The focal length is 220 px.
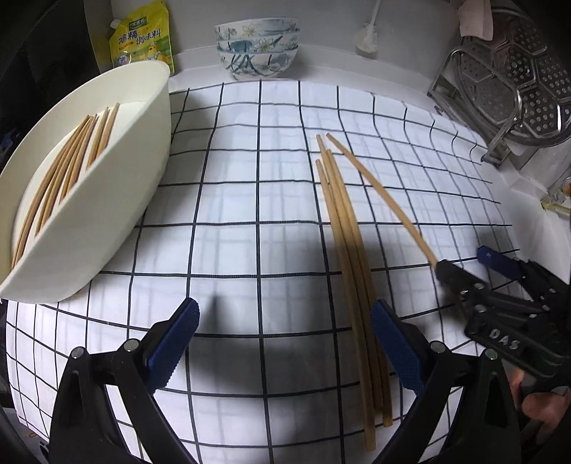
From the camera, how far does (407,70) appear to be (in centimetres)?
30.4

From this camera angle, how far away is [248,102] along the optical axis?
21.2 centimetres

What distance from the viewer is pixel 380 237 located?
6.33 inches

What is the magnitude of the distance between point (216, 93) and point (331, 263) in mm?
232

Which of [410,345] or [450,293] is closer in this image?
[410,345]

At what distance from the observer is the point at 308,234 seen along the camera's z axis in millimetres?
156

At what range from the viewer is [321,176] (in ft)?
0.59

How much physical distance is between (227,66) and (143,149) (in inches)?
8.30

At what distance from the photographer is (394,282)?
146 mm

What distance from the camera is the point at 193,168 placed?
0.567 feet

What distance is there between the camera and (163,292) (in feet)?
0.42

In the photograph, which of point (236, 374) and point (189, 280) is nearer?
point (236, 374)

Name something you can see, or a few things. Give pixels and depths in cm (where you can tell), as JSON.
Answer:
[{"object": "white oval tub", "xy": [118, 199], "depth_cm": 10.2}, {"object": "yellow seasoning pouch", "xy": [139, 39]}, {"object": "steamer plate", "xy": [514, 74]}]

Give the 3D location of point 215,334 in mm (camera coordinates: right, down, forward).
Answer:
(-43, 58, 120)

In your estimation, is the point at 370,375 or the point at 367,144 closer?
the point at 370,375

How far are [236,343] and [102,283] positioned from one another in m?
0.12

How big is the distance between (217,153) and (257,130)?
0.05 meters

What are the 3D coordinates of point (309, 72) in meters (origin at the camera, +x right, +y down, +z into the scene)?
(0.042, -0.285, 0.293)
